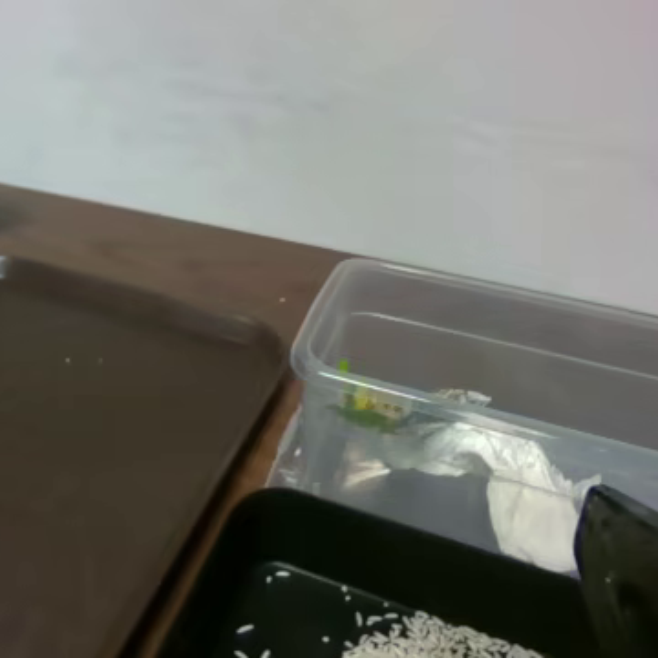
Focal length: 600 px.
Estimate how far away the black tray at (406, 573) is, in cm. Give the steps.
Physical size: about 15.0 cm
Edges: (200, 573), (560, 573)
Size in the image = 560 - 200 = 360 px
Distance = focal length * physical size / size in the image = 600 * 15.0 / 360 = 25.0 cm
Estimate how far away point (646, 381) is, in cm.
33.9
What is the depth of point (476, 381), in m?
0.363
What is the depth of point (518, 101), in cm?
51.0
